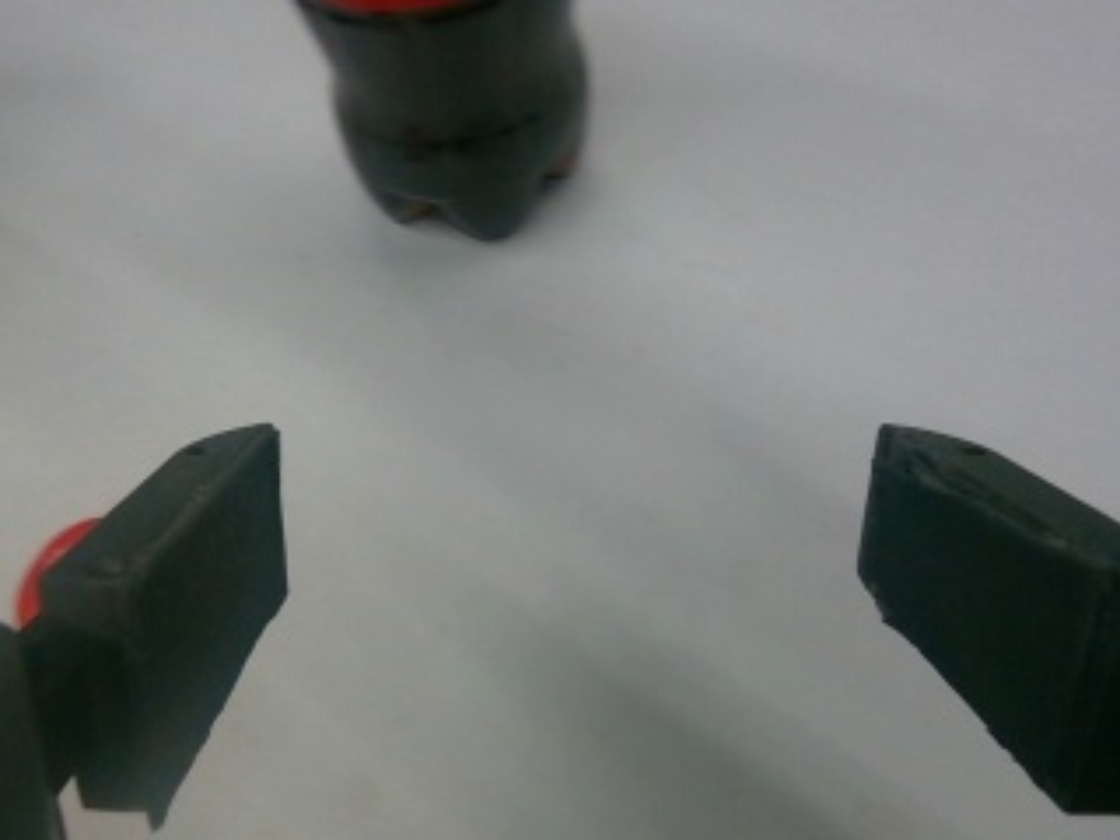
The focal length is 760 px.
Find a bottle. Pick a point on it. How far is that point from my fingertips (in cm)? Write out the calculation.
Where the fingertips would meet: at (563, 463), depth ~ 11.2 cm
Bottle: at (460, 71), depth ~ 14.8 cm
Forward = object depth - fingertip depth = 14.8 - 11.2 = 3.6 cm
Right of the fingertips ~ -1.7 cm
Down from the fingertips ~ -7.4 cm
Total distance = sqrt(forward**2 + right**2 + down**2) = sqrt(3.6**2 + (-1.7)**2 + (-7.4)**2) = 8.4 cm
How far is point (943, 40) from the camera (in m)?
0.207
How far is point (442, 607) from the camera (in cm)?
14.9
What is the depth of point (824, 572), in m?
0.143
